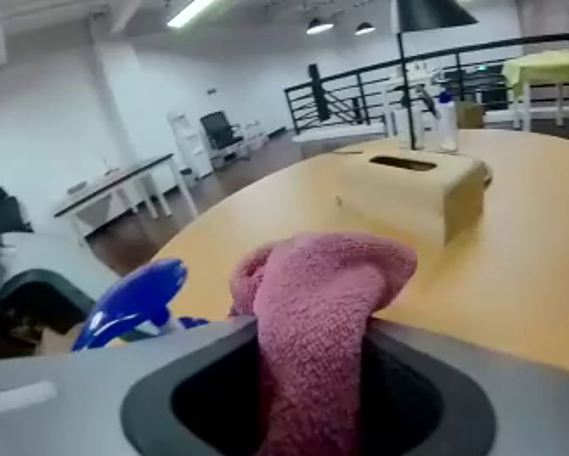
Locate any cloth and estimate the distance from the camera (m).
(x=316, y=299), 0.09 m
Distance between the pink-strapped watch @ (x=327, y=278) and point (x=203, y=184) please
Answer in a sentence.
This photo doesn't show any pink-strapped watch.
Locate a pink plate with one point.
There isn't a pink plate in this view.
